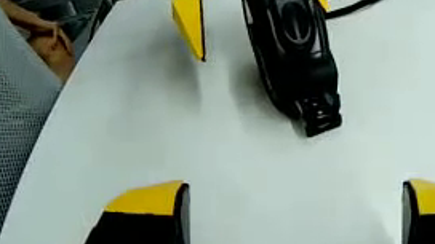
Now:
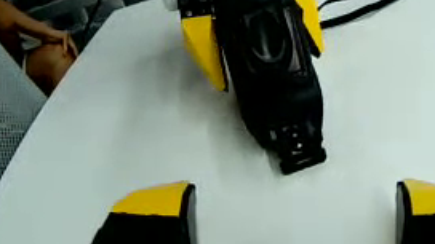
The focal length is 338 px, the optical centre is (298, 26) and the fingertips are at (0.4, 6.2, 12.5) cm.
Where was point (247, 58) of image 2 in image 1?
[278, 40]
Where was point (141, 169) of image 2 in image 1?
[154, 155]
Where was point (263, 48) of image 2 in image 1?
[295, 32]
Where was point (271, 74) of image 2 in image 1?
[296, 54]
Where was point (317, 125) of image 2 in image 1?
[334, 95]
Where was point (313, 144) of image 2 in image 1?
[331, 111]
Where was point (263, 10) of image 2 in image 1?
[292, 1]
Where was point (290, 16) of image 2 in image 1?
[313, 7]
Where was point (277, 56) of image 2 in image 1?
[304, 39]
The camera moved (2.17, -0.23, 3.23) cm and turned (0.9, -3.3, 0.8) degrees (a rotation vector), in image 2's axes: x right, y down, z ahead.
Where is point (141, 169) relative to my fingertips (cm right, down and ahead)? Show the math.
Same point in image 1: (154, 155)
Lens distortion: too large to triangulate
Depth ≈ 16.9 cm
Right of the camera ≈ -9.1 cm
Down from the camera ≈ 8.4 cm
From the fingertips = (right, down, depth) - fingertips = (-9.1, 8.4, 16.9) - (0.4, 6.2, 12.5) = (-9.5, 2.2, 4.4) cm
Between the fingers? no
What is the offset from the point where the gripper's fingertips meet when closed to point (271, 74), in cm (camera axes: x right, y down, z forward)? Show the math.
Same point in image 1: (296, 54)
Lens distortion: small
Without the rotation = (296, 54) rotated by (-0.9, 3.3, -0.8) degrees = (316, 59)
Shift in x = 316 - 271 = 45 px
Pixels from centre = 316 - 298 = 18 px
Depth = (focal length · move right - pixels from centre · move ahead) / shift = (338 · 2.17 - 18 · 3.23) / 45 = (733.46 - 58.14) / 45 = 675.32 / 45 = 15.0 cm
Right of the camera = (x - centre x) · depth / focal length = (271 - 298) · 15.0 / 338 = -1.2 cm
Down from the camera = (y - centre y) · depth / focal length = (74 - 26) · 15.0 / 338 = 2.1 cm
From the fingertips = (right, down, depth) - fingertips = (-1.2, 2.1, 15.0) - (0.4, 6.2, 12.5) = (-1.6, -4.1, 2.5) cm
Between the fingers? no
